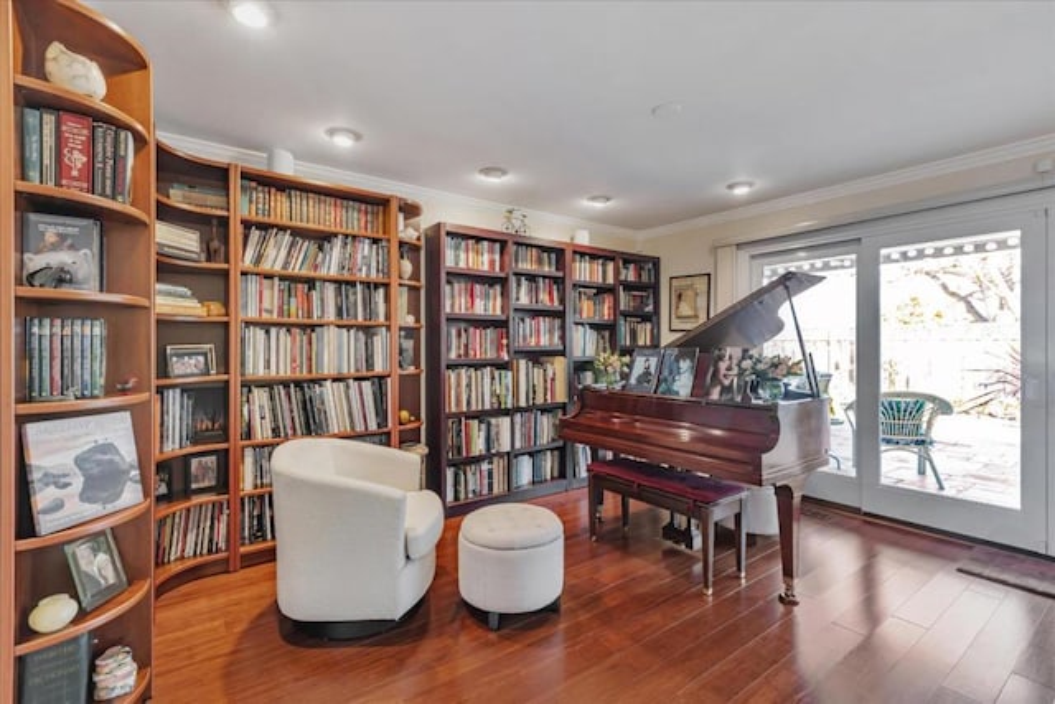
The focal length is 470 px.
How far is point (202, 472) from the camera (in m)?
2.668
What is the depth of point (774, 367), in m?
2.525
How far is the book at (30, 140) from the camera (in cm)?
135.2
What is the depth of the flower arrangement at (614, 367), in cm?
356.1
